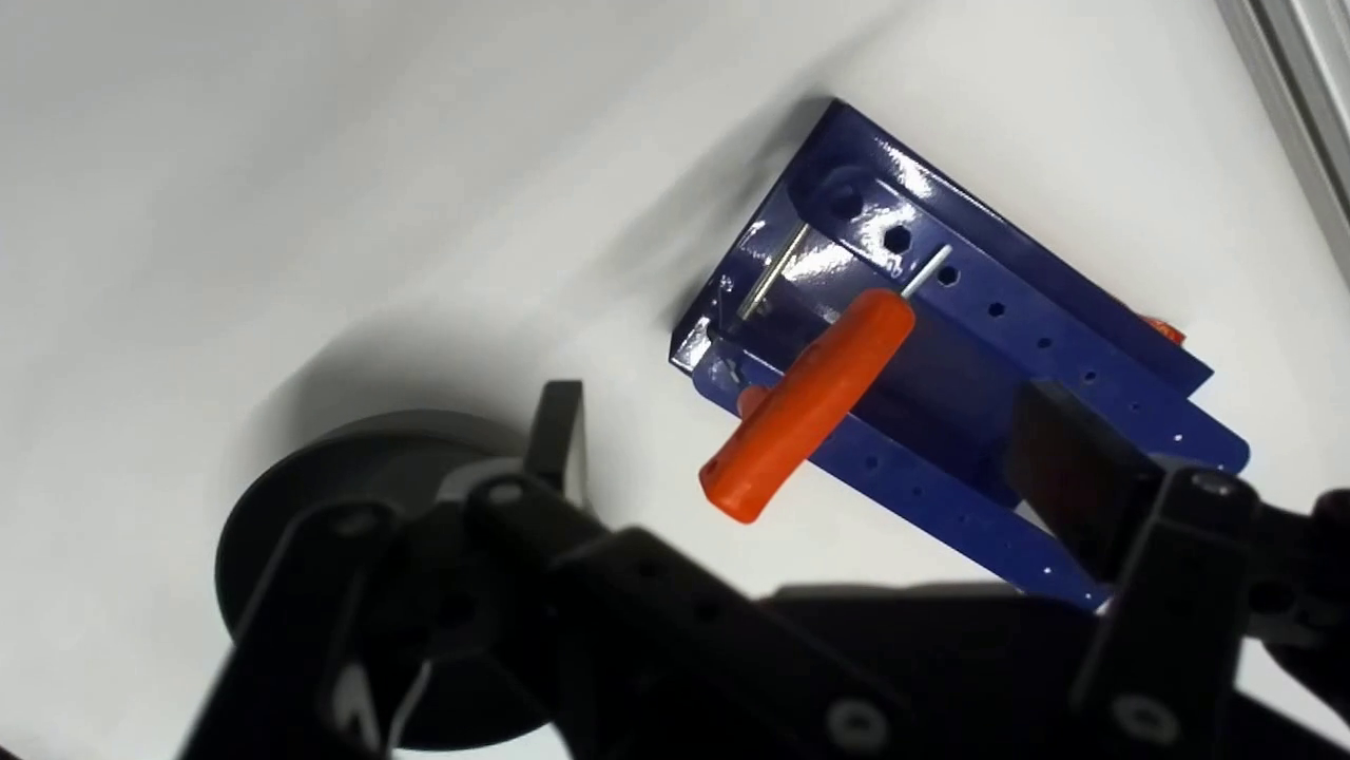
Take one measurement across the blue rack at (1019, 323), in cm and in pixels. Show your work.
Actual size ≈ 12.5 cm
Edge pixels: (879, 503), (1056, 257)
Size in pixels = sqrt((1056 - 879)^2 + (503 - 257)^2) = 303 px
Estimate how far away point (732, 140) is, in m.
0.34
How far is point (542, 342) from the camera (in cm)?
37.6
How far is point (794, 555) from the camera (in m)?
0.41
